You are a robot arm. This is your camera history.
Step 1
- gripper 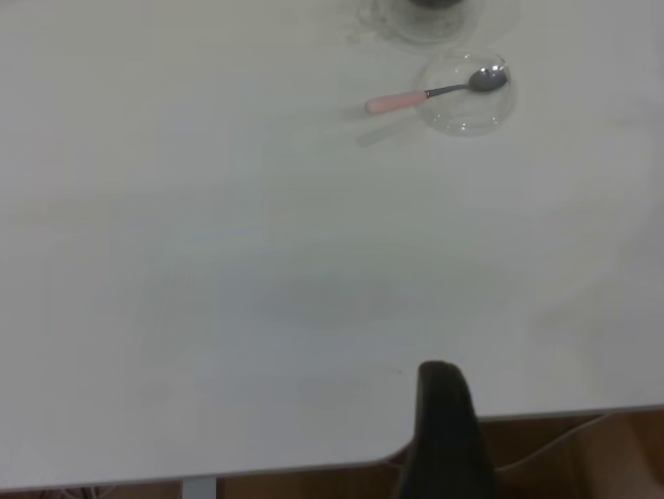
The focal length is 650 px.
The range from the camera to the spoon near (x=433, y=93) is 573 millimetres.
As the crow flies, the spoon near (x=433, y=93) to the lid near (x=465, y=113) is 33 millimetres.
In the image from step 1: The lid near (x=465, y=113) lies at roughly 567 millimetres from the camera.
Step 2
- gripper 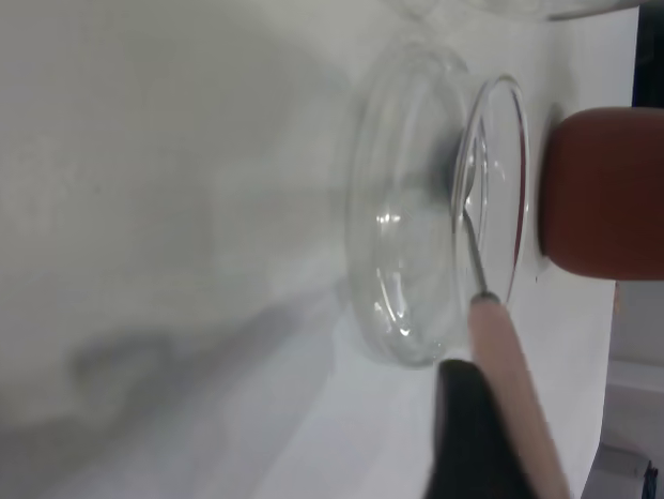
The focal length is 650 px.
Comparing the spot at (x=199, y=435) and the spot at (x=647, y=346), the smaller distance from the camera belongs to the spot at (x=199, y=435).
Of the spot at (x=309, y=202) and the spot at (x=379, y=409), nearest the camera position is the spot at (x=309, y=202).
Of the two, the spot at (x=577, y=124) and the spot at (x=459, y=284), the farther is the spot at (x=577, y=124).
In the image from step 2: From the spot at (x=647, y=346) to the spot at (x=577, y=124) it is 1399 millimetres.
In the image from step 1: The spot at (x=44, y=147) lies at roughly 558 millimetres from the camera.
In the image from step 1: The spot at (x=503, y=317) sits 482 millimetres from the camera.
